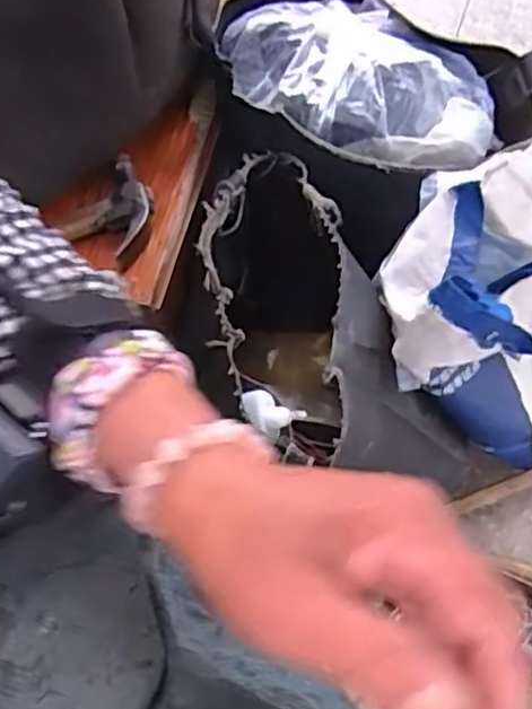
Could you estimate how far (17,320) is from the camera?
26.2cm

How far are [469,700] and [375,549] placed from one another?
46 mm

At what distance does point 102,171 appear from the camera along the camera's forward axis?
26.09 inches

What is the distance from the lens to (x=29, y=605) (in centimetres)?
25.5

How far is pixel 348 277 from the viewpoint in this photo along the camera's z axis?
53.7 centimetres

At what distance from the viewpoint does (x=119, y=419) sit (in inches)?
9.31

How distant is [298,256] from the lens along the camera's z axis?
2.198 feet

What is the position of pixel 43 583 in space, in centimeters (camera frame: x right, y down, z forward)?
(-8.8, 9.2, 26.2)

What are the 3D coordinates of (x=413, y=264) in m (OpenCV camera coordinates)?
(0.116, -0.063, 0.551)

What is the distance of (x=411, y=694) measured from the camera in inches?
6.67

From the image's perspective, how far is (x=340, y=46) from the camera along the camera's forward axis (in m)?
0.649

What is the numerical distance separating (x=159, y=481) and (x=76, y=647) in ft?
0.273

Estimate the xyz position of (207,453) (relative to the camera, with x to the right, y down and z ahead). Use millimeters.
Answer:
(-19, 34, 219)

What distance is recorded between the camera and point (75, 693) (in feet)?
0.765
